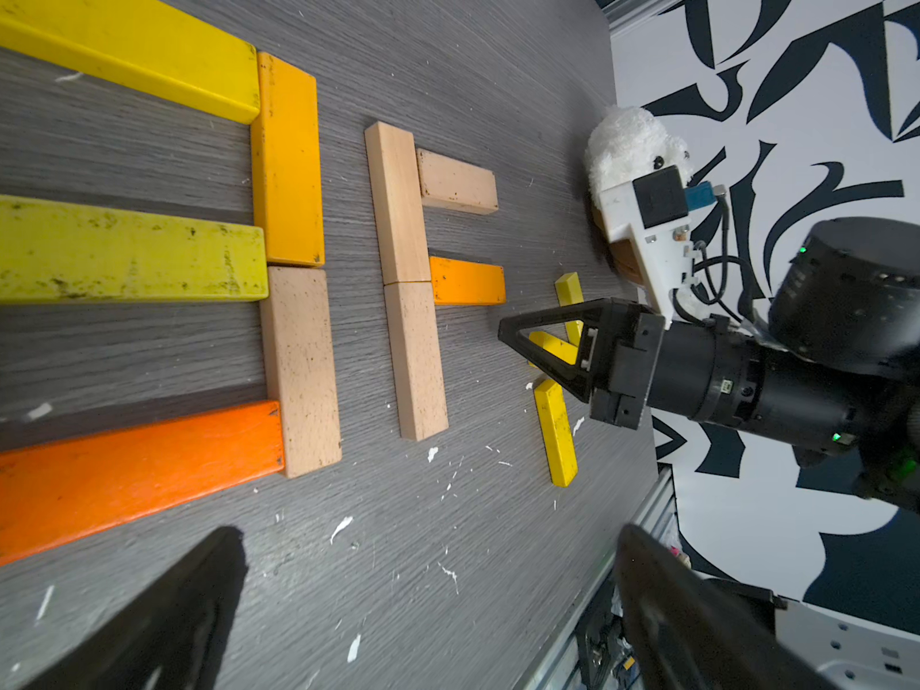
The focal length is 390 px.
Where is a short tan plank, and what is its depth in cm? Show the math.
Position in the image: (300, 370)
Edges: (266, 373), (334, 366)
Apparent span = √((334 - 266)² + (373 - 366)²) = 68 px
Actual span ≈ 3.1 cm
Distance from the camera = focal length × actual span / apparent span = 390 × 3.1 / 68 = 17.8 cm
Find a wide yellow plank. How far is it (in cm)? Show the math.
Position in the image: (31, 250)
Edges: (104, 299), (111, 208)
Apparent span = √((111 - 104)² + (299 - 208)²) = 91 px
Actual span ≈ 3.0 cm
Distance from the camera = focal length × actual span / apparent span = 390 × 3.0 / 91 = 12.9 cm
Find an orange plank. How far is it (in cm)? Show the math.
Position in the image: (58, 492)
Edges: (116, 431), (135, 519)
Apparent span = √((135 - 116)² + (519 - 431)²) = 90 px
Actual span ≈ 2.9 cm
Distance from the camera = focal length × actual span / apparent span = 390 × 2.9 / 90 = 12.6 cm
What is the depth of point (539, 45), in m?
0.44
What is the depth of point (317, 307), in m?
0.19
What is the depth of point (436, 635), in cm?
24.8
